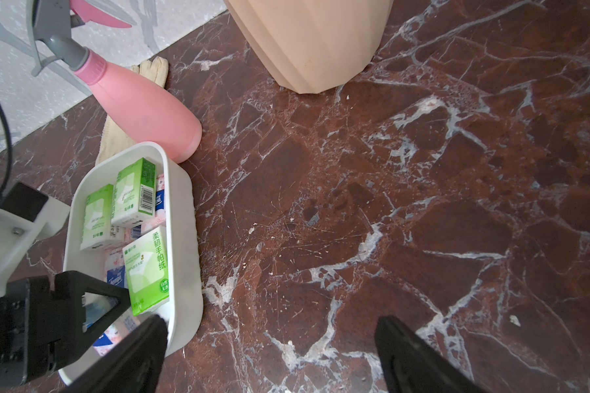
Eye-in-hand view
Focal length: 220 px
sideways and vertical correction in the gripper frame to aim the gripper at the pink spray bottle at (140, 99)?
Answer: 159 mm to the left, then 69 mm up
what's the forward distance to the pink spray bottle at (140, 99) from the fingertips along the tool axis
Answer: 223 mm
